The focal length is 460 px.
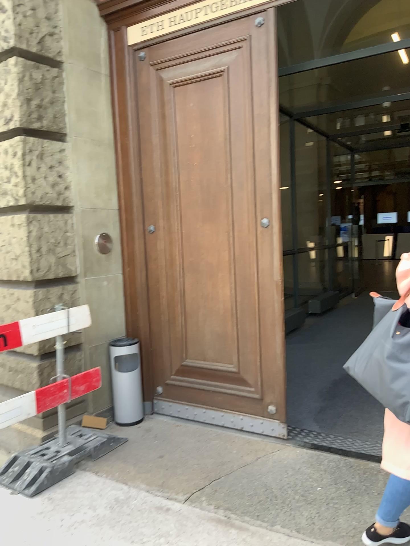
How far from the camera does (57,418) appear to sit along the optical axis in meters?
2.98

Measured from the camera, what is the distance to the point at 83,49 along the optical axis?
334 cm

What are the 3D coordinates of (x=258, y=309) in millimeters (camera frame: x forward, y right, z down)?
(3090, 356, 257)

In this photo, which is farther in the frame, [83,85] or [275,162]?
[83,85]

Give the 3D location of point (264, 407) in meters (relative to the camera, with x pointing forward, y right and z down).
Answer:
(3.14, 0.41, 0.94)

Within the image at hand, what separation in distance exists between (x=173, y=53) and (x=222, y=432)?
2.73 metres

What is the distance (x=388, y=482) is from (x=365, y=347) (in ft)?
2.17

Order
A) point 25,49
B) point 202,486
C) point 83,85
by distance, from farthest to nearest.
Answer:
point 83,85 → point 25,49 → point 202,486

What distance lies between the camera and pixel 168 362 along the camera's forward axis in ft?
11.6

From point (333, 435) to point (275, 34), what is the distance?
2.71 m

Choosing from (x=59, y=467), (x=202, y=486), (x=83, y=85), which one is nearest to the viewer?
(x=202, y=486)

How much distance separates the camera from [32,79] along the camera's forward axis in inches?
120

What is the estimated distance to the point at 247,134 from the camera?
9.86 ft

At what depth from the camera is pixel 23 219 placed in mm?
3119

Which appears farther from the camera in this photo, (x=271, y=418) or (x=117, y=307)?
(x=117, y=307)

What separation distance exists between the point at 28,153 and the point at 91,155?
0.50 meters

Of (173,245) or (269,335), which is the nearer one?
(269,335)

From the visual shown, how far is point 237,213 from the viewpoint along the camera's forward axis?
3.11m

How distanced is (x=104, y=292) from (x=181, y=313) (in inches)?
24.2

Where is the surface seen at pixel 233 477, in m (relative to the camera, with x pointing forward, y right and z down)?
(2.63, 0.16, 1.19)

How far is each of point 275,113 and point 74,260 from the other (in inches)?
68.2

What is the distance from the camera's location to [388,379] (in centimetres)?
137

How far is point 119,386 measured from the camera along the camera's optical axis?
3.33m
